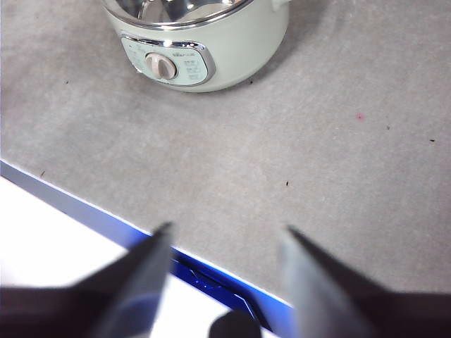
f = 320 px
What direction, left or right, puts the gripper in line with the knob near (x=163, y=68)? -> Going by the photo, left.
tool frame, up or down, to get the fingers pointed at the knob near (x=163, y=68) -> Move up.
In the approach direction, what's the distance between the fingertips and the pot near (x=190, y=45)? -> 27.0 centimeters forward.
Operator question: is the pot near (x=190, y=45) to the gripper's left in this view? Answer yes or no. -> Yes
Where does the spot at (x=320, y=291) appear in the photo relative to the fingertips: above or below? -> The spot at (x=320, y=291) appears below the fingertips in the photo.
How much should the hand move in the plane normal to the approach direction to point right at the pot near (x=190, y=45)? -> Shift 4.5 centimeters left and 7.2 centimeters up.
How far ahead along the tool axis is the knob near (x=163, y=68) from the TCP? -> Looks like 29.8 centimeters.
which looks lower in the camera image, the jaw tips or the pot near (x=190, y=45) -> The jaw tips are lower in the camera image.
